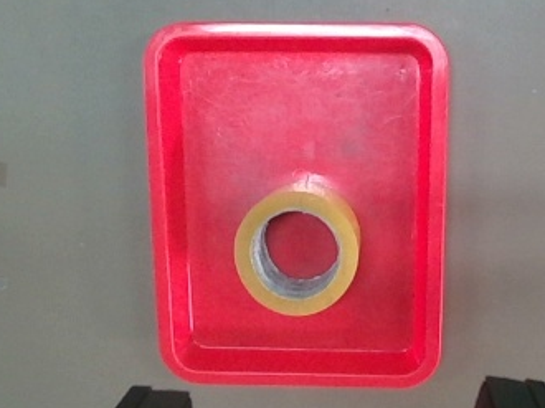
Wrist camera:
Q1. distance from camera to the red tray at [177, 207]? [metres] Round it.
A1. Its depth is about 0.62 metres.

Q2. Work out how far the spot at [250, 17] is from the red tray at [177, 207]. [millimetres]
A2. The distance is about 187 millimetres.

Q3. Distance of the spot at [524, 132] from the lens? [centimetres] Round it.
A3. Depth: 55 centimetres.

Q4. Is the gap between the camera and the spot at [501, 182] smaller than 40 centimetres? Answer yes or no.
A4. no

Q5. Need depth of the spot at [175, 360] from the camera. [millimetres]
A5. Approximately 632 millimetres.

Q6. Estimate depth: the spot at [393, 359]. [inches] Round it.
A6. 24 inches.

